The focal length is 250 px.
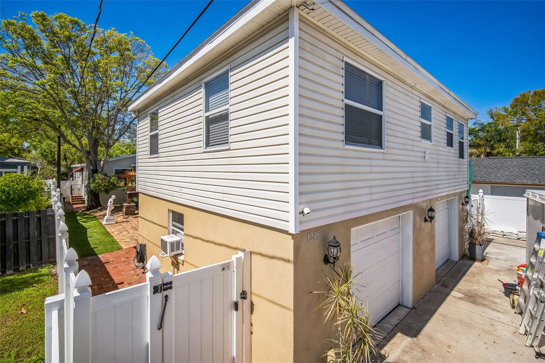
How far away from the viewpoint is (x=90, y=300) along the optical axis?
7.50ft

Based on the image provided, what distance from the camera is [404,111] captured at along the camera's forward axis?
5309 mm

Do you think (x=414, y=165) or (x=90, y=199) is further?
(x=90, y=199)

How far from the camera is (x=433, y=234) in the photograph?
257 inches

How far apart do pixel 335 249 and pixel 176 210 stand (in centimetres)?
414

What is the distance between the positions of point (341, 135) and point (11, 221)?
847cm

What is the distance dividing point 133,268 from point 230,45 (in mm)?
7046

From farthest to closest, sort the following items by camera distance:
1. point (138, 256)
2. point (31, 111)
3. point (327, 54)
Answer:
1. point (31, 111)
2. point (138, 256)
3. point (327, 54)

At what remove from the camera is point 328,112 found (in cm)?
346

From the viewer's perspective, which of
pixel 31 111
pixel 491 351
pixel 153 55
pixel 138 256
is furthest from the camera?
pixel 153 55

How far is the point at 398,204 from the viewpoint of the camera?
5.04m

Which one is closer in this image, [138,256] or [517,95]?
[138,256]

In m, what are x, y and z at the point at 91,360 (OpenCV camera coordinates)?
(-1.70, 1.68, 2.34)

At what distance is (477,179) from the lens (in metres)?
14.5

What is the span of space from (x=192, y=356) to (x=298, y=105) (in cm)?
339

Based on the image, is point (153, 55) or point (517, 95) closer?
point (153, 55)

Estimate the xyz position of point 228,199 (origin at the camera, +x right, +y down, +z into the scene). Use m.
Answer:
(-0.74, 0.30, 4.18)

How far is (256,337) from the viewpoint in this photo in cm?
357

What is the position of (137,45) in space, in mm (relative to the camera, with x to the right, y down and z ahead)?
(-9436, -9555, 17453)

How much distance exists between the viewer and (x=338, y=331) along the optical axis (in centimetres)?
362

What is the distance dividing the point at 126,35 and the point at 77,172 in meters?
17.0

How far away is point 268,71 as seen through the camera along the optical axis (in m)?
3.33

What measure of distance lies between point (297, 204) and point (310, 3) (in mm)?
2361
